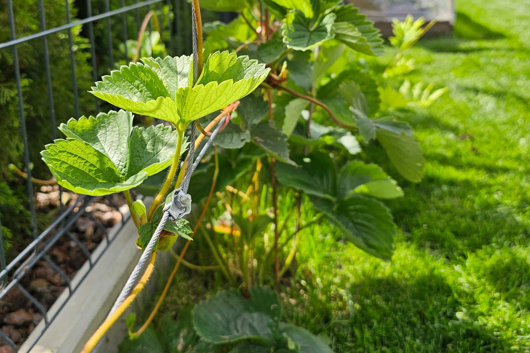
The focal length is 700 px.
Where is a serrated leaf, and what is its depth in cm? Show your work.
Location: (86, 169)
Opposite edges: (42, 151), (138, 185)
Size in the image = sqrt((138 - 42)**2 + (185 - 151)**2) = 102 px
Actual size ~ 6.4 cm
Distance = focal length * actual size / size in the image = 700 * 6.4 / 102 = 43.9 cm
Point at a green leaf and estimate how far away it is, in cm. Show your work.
Location: (177, 88)
Opposite edges: (92, 93), (265, 77)
Size in the image = sqrt((265 - 92)**2 + (93 - 77)**2) = 174 px
Actual size ~ 10.7 cm
Distance = focal length * actual size / size in the image = 700 * 10.7 / 174 = 43.0 cm
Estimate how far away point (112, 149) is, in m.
0.45
